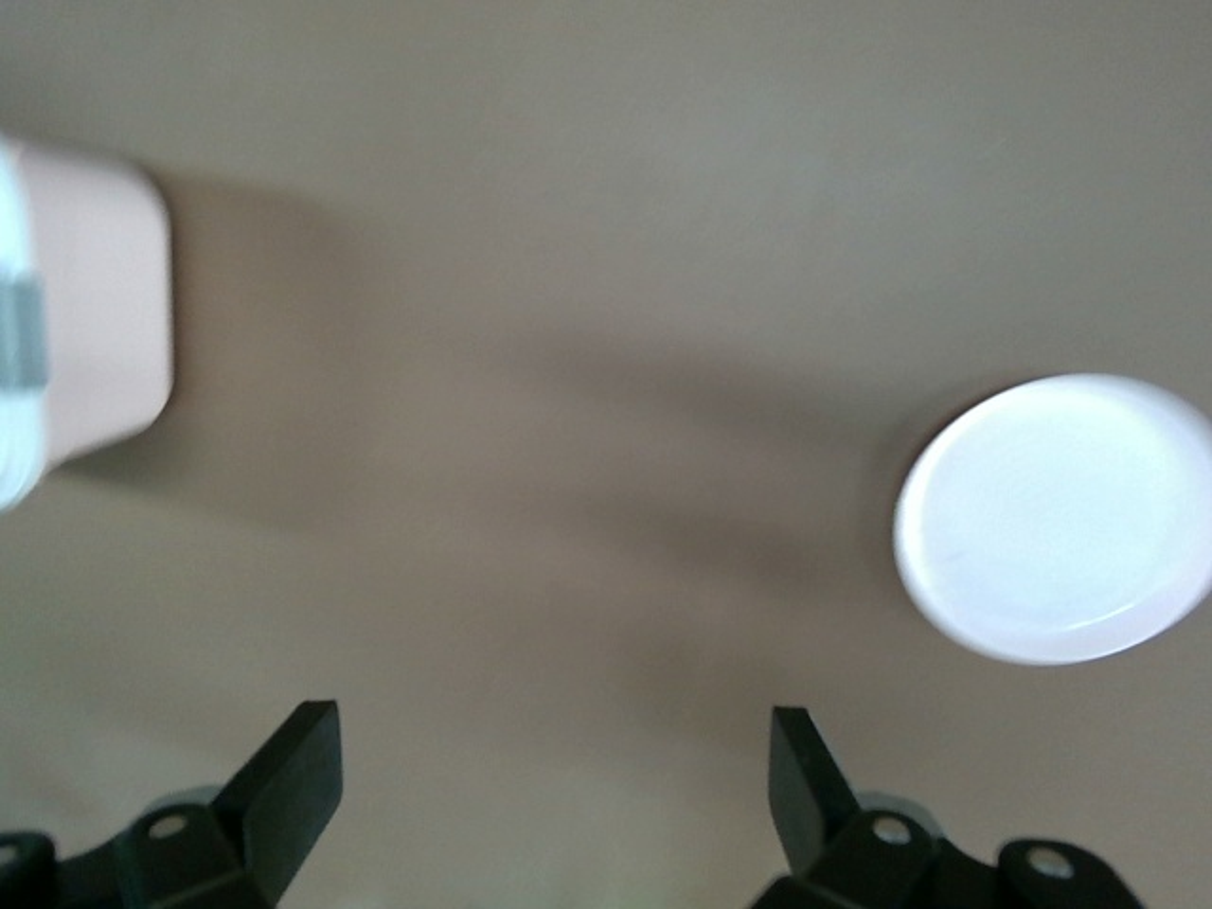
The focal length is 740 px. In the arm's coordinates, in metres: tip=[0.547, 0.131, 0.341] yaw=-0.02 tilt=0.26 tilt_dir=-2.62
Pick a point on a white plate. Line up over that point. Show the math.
White plate: pixel (1053, 529)
Spot straight below the gripper: (702, 420)
Gap right in the image: about 0.224 m
Gap up in the image: about -0.064 m
Image right, in the arm's axes = (cos(yaw), sin(yaw)) = (cos(-0.02), sin(-0.02)) = (1.000, -0.020)
Image up, in the arm's axes = (-sin(yaw), cos(yaw)) = (0.020, 1.000)
Move = gap right * image right + gap up * image up = 0.224 * (1.000, -0.020) + (-0.064) * (0.020, 1.000) = (0.223, -0.068) m
New position = tip + move = (0.547, 0.131) + (0.223, -0.068) = (0.770, 0.063) m
Distance to move = sqrt(0.223^2 + (-0.068)^2) = 0.233 m
Already lined up (within 0.02 m)? 0.233 >= 0.02, so no
